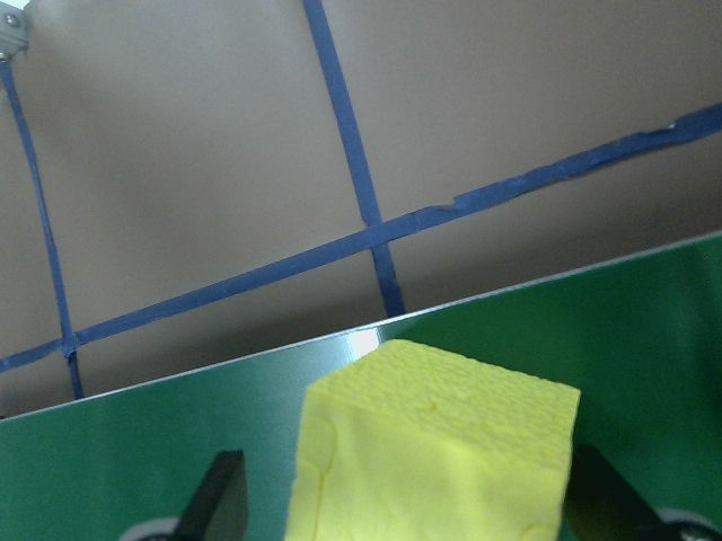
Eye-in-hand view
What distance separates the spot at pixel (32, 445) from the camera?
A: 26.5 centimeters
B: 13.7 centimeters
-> A: 26.5 centimeters
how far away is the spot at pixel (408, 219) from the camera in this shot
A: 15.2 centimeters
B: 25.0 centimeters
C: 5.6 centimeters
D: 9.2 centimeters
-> B: 25.0 centimeters
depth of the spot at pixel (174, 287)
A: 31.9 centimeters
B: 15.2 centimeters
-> A: 31.9 centimeters
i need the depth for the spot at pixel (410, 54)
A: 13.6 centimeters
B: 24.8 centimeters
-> B: 24.8 centimeters
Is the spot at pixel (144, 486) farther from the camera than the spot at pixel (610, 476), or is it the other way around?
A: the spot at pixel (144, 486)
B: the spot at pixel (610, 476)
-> A: the spot at pixel (144, 486)
